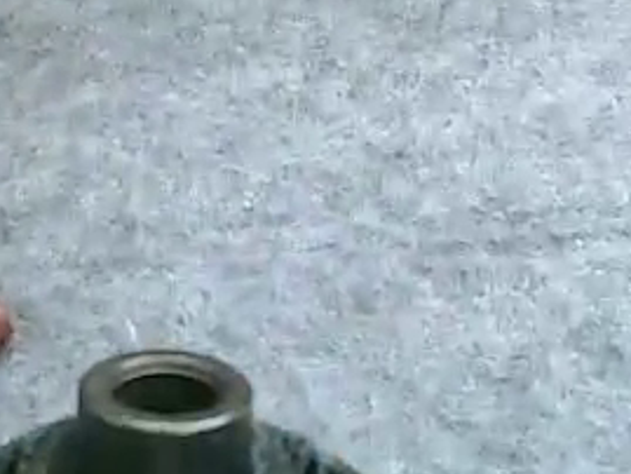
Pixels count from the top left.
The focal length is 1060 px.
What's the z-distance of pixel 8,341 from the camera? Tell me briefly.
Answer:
The distance from the camera to pixel 8,341 is 18 cm.
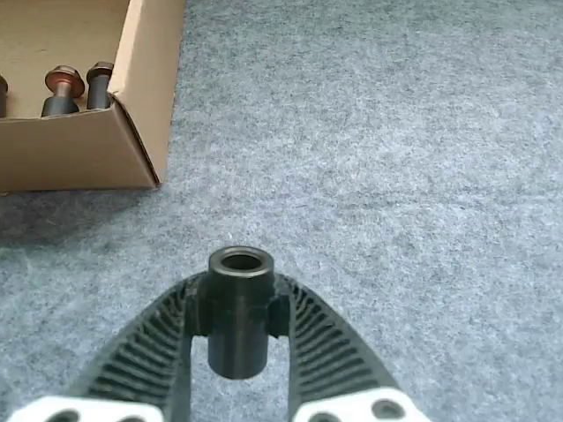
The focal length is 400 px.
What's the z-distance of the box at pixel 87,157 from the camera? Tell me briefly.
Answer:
The distance from the camera to the box at pixel 87,157 is 17 cm.
